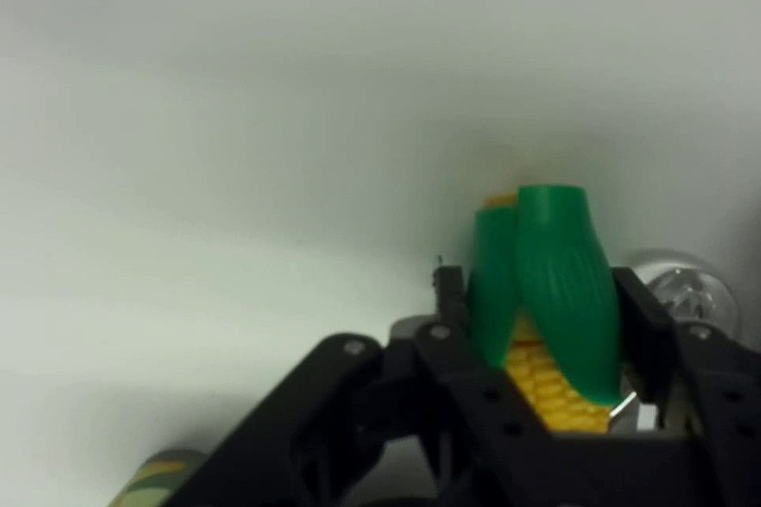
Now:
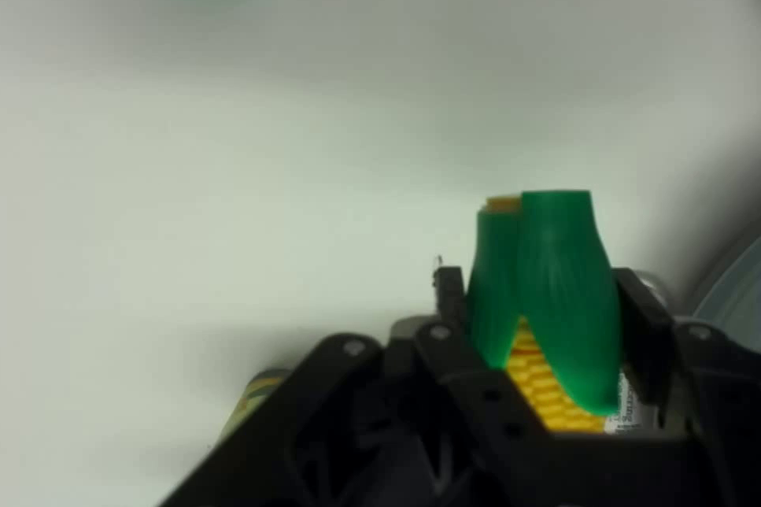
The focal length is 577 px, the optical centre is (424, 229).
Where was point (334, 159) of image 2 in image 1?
[267, 163]
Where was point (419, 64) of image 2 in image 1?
[386, 37]
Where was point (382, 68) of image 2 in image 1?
[337, 40]
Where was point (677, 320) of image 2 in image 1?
on the gripper
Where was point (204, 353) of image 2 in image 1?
[82, 425]
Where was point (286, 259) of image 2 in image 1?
[199, 298]
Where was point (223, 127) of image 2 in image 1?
[121, 114]
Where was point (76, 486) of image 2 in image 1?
out of view
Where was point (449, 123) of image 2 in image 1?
[424, 120]
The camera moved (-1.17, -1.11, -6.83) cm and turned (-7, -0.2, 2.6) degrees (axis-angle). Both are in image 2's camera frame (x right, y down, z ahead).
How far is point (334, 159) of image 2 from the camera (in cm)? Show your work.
In image 1: (267, 163)
Lens distortion: small
Without the rotation = (267, 163) rotated by (7, 0.2, -2.6) degrees = (261, 98)
Disparity in x = 261 - 334 = -73 px
Pixels from centre = 261 - 424 = -163 px
Depth = (focal length · move right - pixels from centre · move ahead) / disparity = (577 · (-1.17) - (-163) · (-6.83)) / (-73) = (-675.09 - 1113.29) / (-73) = -1788.38 / (-73) = 24.5 cm
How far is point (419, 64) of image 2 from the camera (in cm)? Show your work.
In image 1: (386, 37)
Lens distortion: small
Without the rotation = (386, 37) rotated by (7, 0.2, -2.6) degrees = (375, -43)
Disparity in y = -43 - 64 = -107 px
Pixels from centre = -43 - 229 = -272 px
Depth = (focal length · move down - pixels from centre · move ahead) / disparity = (577 · (-1.11) - (-272) · (-6.83)) / (-107) = (-640.47 - 1857.76) / (-107) = -2498.23 / (-107) = 23.3 cm
